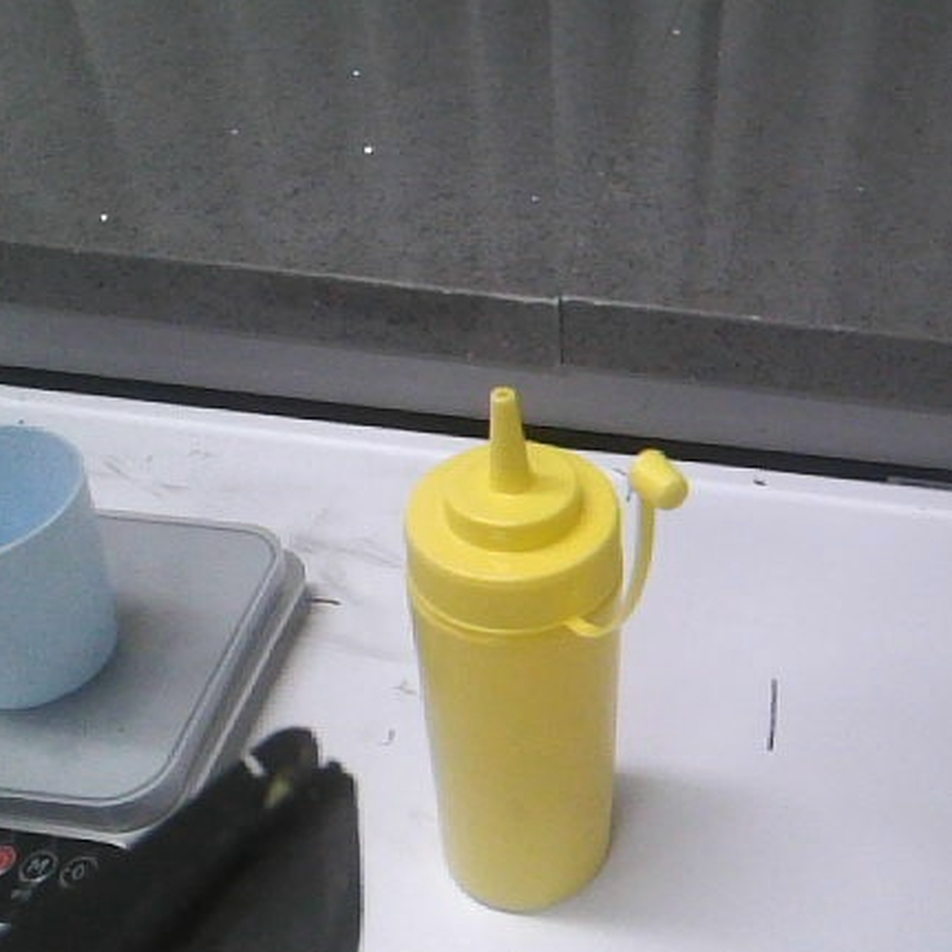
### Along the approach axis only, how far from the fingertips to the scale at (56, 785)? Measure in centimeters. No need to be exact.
Still 22 centimeters.

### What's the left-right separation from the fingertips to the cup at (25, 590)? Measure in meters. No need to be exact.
About 0.21 meters left, I think.

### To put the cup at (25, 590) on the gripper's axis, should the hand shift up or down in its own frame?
Go down.

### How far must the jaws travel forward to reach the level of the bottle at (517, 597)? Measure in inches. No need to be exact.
6 inches along the approach axis.

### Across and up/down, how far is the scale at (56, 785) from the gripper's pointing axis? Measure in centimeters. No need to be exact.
Go 21 centimeters left and 15 centimeters down.

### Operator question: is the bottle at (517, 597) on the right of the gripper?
No

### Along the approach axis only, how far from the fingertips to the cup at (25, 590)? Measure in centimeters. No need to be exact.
Something like 23 centimeters.

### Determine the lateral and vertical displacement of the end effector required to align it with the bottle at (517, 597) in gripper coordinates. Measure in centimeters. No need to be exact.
Go 4 centimeters left and 5 centimeters down.

